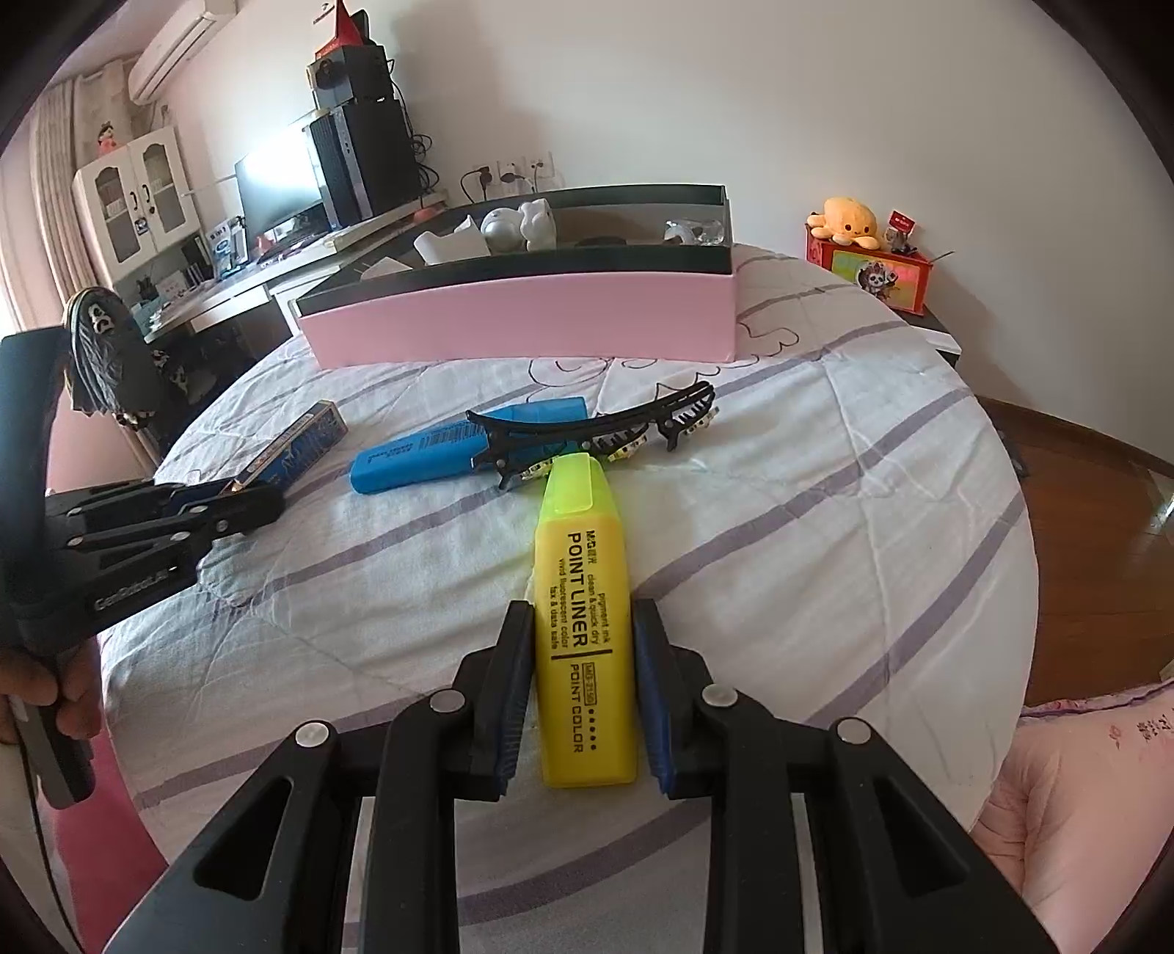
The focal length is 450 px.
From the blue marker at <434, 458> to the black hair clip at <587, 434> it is 6.1 cm.
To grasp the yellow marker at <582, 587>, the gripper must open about 2.4 cm.
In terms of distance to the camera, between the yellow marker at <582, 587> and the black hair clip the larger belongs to the black hair clip.
